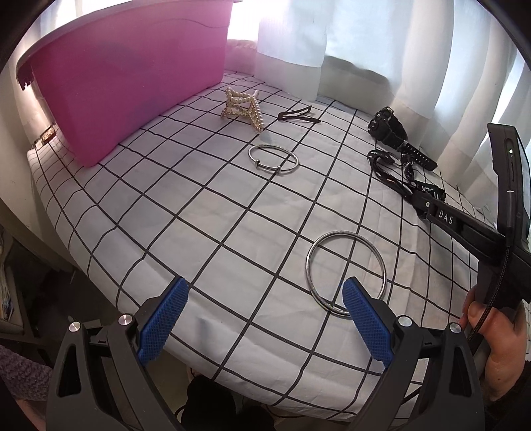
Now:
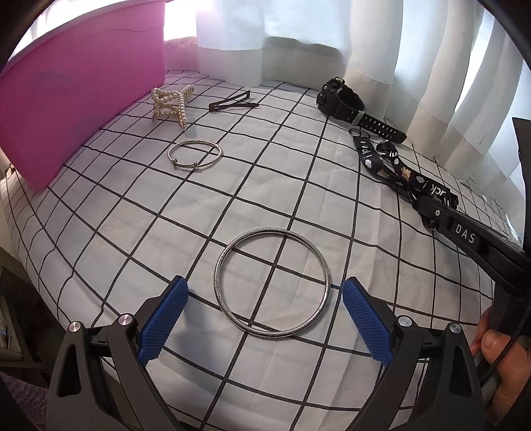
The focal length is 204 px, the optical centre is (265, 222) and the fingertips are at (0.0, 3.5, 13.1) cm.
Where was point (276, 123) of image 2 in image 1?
[338, 141]
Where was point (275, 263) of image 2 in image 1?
[349, 259]
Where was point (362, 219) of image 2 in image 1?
[405, 232]
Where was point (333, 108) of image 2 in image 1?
[383, 135]
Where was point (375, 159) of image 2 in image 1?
[413, 185]
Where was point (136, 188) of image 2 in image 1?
[220, 180]
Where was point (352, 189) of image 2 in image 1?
[398, 208]
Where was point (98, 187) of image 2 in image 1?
[171, 173]
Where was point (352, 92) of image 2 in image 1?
[397, 121]
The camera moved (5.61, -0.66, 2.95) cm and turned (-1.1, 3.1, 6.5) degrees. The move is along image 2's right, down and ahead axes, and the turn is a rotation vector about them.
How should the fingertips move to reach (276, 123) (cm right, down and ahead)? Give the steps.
In image 1: (338, 141)
Lens distortion: too large to triangulate
Estimated depth ≈ 21.4 cm
Right of the camera ≈ 1.3 cm
Down from the camera ≈ -11.4 cm
Offset = (right, down, depth) - fingertips = (1.3, -11.4, 21.4) - (0.0, 3.5, 13.1) = (1.3, -14.9, 8.3) cm
Would the fingertips close on that exact spot? no
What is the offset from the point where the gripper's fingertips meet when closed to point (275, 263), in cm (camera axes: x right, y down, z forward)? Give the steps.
In image 1: (349, 259)
Lens distortion: too large to triangulate
Estimated depth ≈ 12.8 cm
Right of the camera = (x - centre x) × depth / focal length = (275 - 265) × 12.8 / 204 = 0.6 cm
Down from the camera = (y - centre y) × depth / focal length = (263 - 222) × 12.8 / 204 = 2.6 cm
Offset = (right, down, depth) - fingertips = (0.6, 2.6, 12.8) - (0.0, 3.5, 13.1) = (0.6, -0.9, -0.3) cm
Would the fingertips close on that exact spot? yes
